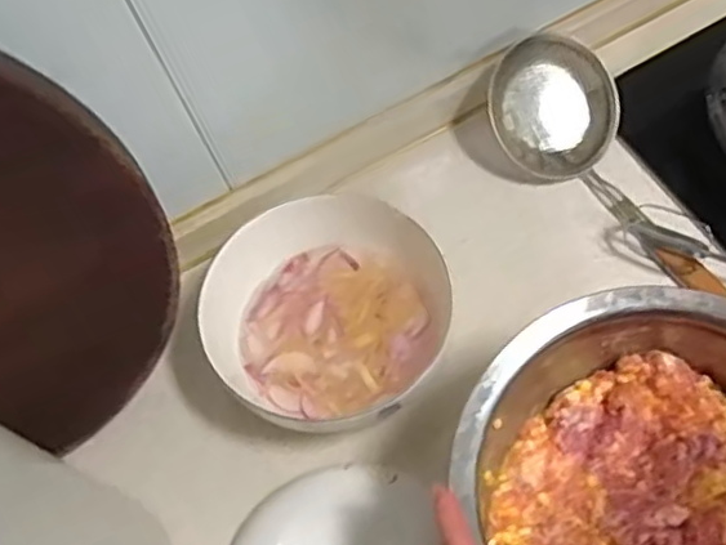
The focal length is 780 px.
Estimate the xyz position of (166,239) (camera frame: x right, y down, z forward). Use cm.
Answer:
(-13.8, -2.0, 63.0)

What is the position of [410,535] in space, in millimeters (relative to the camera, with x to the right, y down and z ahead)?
(38, 211, 606)

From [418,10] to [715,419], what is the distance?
17.41 inches

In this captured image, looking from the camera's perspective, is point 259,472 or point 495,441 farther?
point 259,472

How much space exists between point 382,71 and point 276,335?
26.0 cm

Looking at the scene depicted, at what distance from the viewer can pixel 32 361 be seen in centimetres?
60.2

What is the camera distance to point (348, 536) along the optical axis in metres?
0.611

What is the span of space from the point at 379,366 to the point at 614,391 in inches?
7.99

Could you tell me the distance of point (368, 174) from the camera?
2.679 ft

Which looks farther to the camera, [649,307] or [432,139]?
[432,139]

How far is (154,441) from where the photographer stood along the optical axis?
71.1 centimetres

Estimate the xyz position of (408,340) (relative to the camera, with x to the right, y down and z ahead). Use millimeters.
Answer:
(41, 60, 684)

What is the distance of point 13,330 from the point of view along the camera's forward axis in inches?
23.12

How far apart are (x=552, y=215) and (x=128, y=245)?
38.8 centimetres

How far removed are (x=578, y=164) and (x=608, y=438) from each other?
12.33 inches

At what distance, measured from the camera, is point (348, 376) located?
26.74 inches

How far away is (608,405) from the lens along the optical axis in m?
0.593

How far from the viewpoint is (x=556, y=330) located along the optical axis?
539 millimetres

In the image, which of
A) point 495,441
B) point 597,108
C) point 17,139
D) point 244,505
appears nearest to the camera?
point 17,139

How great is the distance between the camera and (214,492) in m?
0.680

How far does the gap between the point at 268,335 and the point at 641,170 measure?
39.9 cm

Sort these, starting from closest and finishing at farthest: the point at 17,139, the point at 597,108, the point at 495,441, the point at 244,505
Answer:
the point at 17,139, the point at 495,441, the point at 244,505, the point at 597,108
